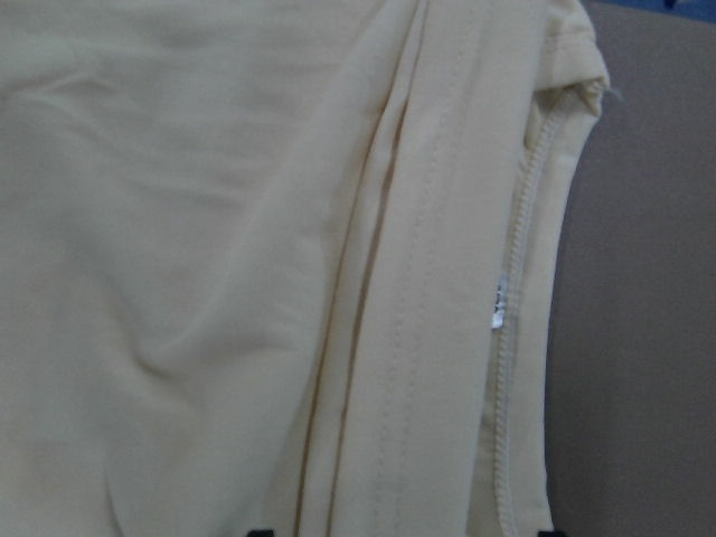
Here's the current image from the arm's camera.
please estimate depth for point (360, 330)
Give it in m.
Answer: 0.168
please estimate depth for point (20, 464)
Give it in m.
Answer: 0.159
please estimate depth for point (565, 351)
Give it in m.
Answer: 0.176
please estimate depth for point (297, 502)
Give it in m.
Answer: 0.161
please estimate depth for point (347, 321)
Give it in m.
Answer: 0.170
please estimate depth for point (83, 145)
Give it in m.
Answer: 0.175
